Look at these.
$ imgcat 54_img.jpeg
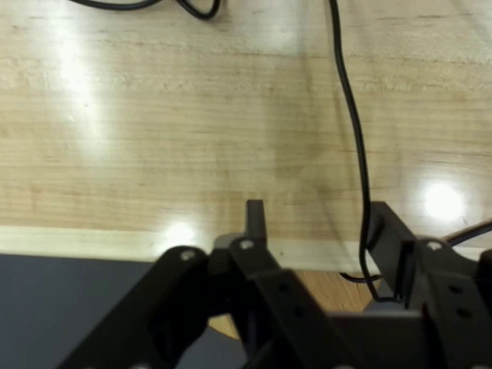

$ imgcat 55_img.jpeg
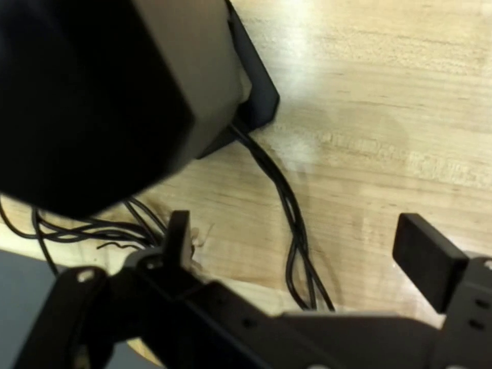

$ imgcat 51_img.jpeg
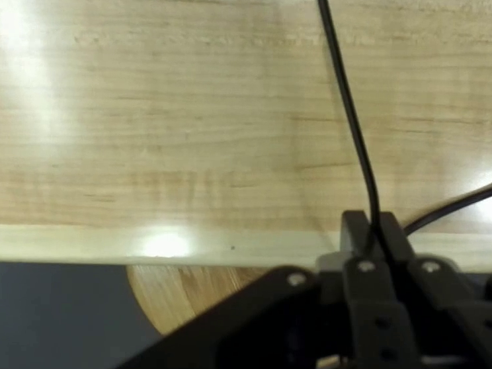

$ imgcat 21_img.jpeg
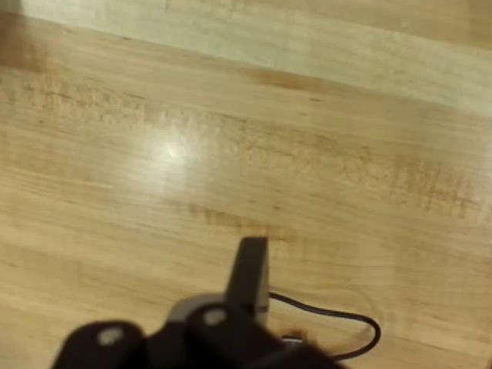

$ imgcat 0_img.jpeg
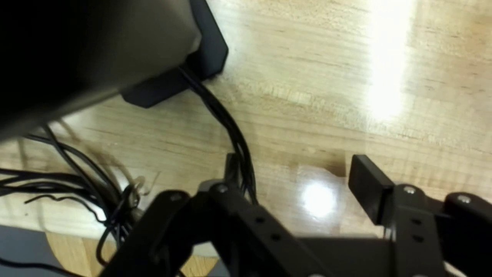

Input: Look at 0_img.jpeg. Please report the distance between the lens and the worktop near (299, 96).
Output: 6.7 inches
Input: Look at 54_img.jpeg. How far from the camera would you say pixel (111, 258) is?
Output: 8.8 inches
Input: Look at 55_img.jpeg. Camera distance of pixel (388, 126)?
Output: 8.1 inches
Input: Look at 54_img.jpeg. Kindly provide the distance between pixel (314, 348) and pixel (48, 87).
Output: 7.5 inches
